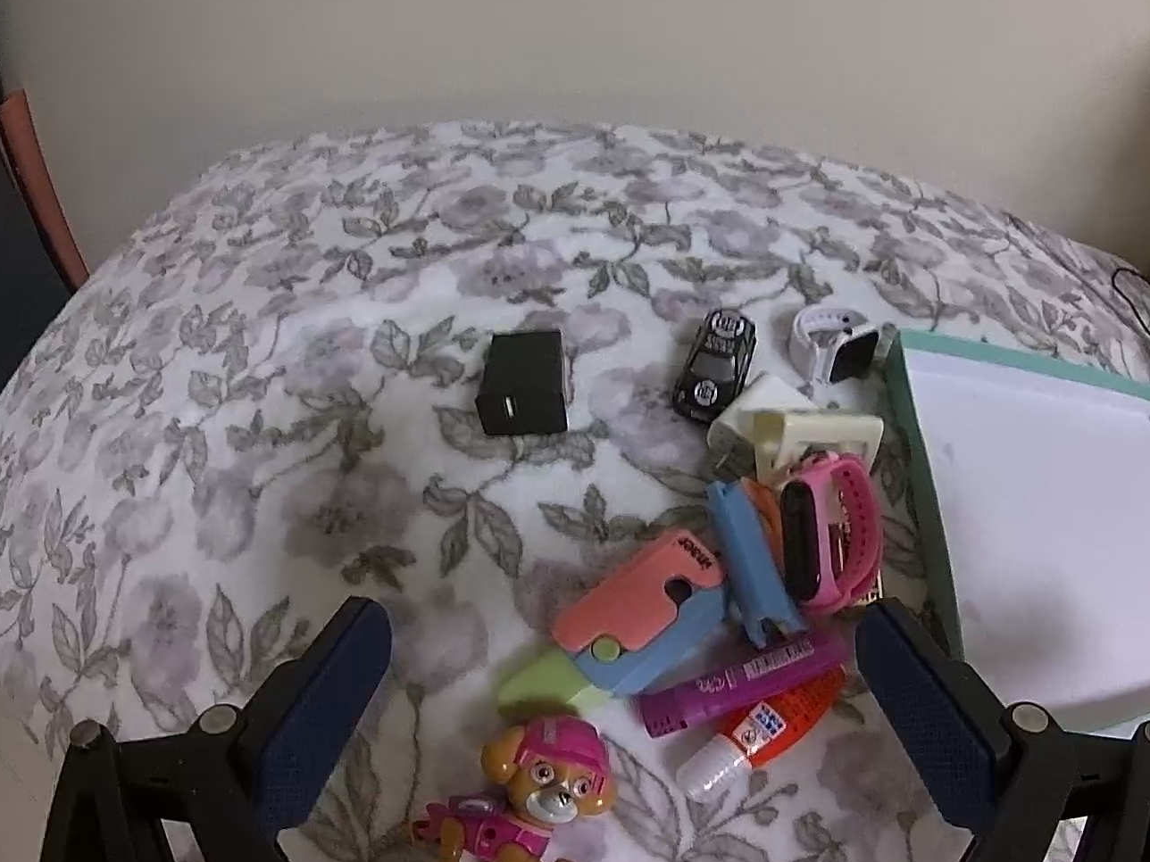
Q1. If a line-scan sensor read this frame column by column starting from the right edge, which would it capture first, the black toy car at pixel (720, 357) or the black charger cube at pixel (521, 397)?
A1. the black toy car

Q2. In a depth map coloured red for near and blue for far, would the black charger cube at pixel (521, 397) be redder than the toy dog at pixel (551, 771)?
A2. no

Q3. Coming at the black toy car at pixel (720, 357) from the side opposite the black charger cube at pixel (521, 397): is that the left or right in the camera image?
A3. right

